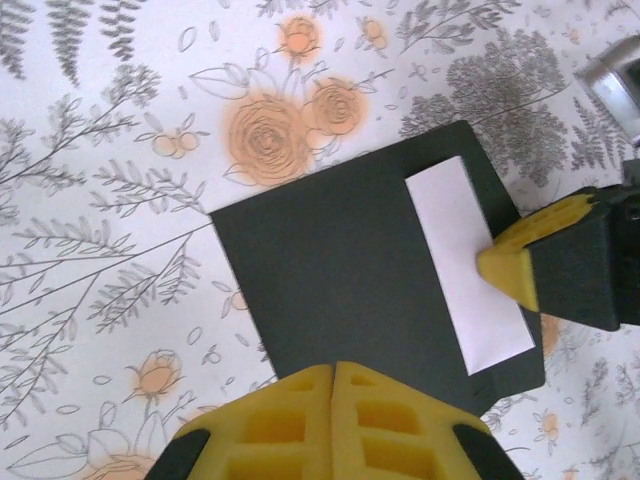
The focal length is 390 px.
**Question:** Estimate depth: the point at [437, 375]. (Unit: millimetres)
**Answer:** 225

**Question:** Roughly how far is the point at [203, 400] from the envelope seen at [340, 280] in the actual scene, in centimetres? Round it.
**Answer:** 9

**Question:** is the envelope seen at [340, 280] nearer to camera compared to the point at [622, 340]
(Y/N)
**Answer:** Y

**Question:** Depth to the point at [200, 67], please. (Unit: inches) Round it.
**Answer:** 7

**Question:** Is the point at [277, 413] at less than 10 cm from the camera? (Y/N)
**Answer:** Y

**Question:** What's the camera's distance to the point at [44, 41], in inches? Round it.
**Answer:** 6

